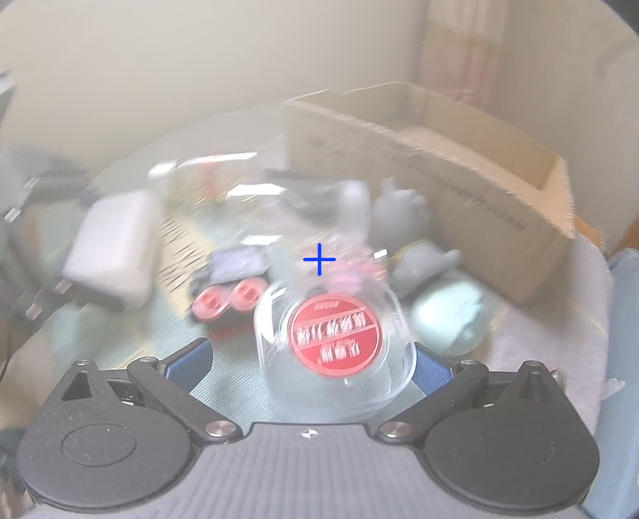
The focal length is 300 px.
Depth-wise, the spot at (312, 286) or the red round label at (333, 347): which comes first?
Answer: the red round label at (333, 347)
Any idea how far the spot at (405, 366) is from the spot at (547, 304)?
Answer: approximately 19.5 cm
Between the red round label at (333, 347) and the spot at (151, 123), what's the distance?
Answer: approximately 44.6 cm
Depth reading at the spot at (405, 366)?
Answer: approximately 11.3 cm
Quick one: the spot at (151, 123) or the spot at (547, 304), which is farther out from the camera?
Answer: the spot at (151, 123)
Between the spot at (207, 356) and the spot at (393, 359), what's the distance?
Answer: approximately 8.0 cm
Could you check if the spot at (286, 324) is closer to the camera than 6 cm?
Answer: no
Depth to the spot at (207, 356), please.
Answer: approximately 12.2 cm
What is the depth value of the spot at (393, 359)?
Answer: approximately 11.6 cm
